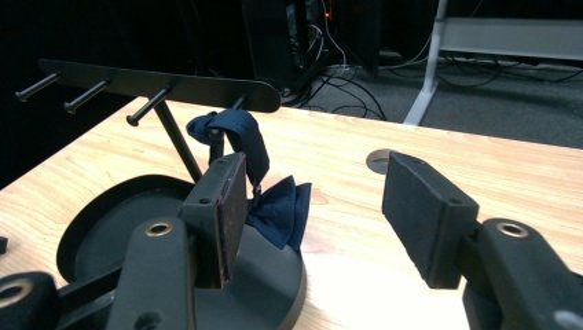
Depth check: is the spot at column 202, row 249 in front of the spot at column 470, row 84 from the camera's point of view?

yes

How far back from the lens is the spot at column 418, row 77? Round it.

176 centimeters

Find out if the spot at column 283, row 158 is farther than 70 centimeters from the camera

no

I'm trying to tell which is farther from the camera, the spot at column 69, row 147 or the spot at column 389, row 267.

the spot at column 69, row 147

